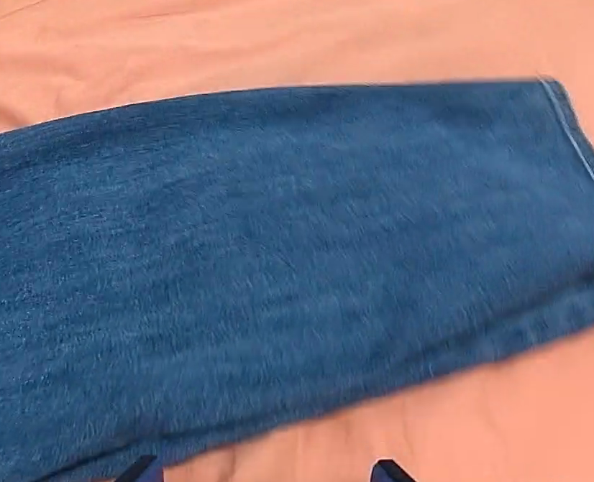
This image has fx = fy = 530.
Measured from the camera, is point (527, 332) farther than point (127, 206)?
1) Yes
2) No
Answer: 2) No
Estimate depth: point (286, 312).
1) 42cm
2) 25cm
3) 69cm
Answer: 2) 25cm
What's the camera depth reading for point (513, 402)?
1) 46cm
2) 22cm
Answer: 2) 22cm
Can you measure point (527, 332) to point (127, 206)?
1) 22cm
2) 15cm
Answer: 1) 22cm
